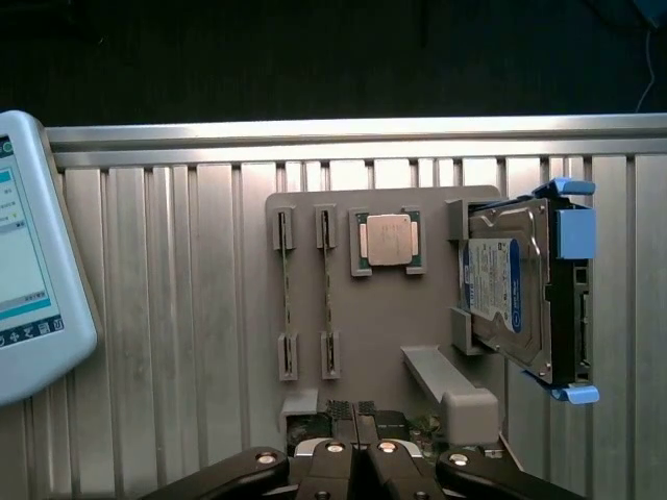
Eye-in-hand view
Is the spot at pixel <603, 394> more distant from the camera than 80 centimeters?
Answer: Nope.
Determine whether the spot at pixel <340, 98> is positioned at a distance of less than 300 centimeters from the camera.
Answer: Yep.
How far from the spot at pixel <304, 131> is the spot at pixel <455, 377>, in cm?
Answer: 24 centimeters.
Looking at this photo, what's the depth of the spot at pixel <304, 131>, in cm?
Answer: 37 centimeters.
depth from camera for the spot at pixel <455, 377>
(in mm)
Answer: 287 millimeters.
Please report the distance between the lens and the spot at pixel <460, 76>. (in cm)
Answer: 120 centimeters.
